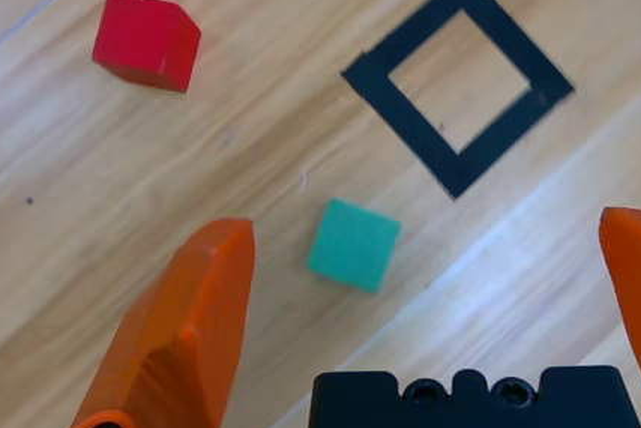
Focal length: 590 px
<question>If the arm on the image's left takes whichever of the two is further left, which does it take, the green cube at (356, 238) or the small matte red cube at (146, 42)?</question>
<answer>the small matte red cube</answer>
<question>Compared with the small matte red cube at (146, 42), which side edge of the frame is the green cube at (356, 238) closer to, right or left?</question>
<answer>right</answer>
